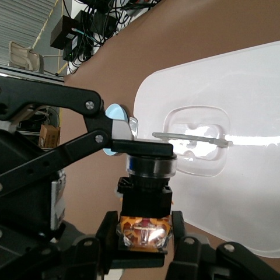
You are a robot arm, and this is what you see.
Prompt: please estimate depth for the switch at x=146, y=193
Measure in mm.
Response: It's about 138 mm away.

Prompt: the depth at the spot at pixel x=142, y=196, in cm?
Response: Roughly 13.8 cm.

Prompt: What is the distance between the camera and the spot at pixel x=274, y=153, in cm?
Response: Roughly 22.4 cm.

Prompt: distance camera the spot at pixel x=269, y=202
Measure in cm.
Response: 22.5 cm, roughly.

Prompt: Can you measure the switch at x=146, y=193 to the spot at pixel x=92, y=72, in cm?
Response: About 101.4 cm.

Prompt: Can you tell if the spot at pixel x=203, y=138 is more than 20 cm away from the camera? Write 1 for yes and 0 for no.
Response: 1

